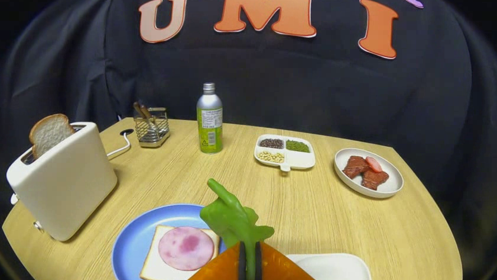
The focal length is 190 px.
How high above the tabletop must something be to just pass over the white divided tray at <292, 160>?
2.1 cm
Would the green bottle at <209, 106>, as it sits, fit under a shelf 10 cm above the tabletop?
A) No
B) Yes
A
